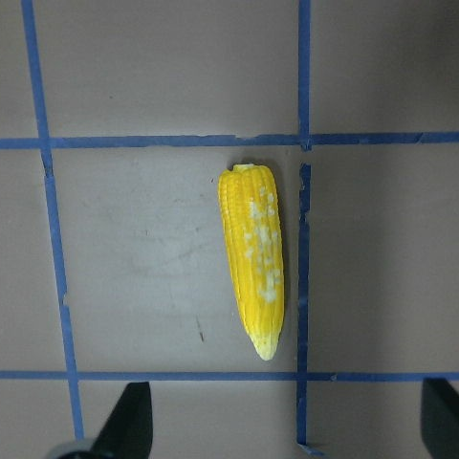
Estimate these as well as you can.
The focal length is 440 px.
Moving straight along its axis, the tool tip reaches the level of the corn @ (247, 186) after 22 centimeters.
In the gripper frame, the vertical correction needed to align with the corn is 7 centimeters up.
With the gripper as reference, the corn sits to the left.
